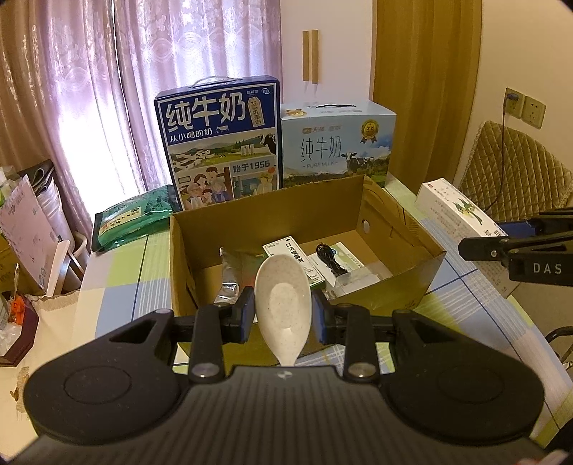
Input: How far does the camera sit from the spot at pixel 109,320?
Output: About 36.4 centimetres
Input: How far does the camera sit from the spot at pixel 193,27?
Output: About 97.7 centimetres
Input: How far does the camera sit from the spot at pixel 158,256?
Output: About 48.5 centimetres
Input: How far does the camera sit from the spot at pixel 399,84?
Output: About 63.4 centimetres
Input: How far does the camera sit from the spot at pixel 460,280?
Output: About 41.6 centimetres
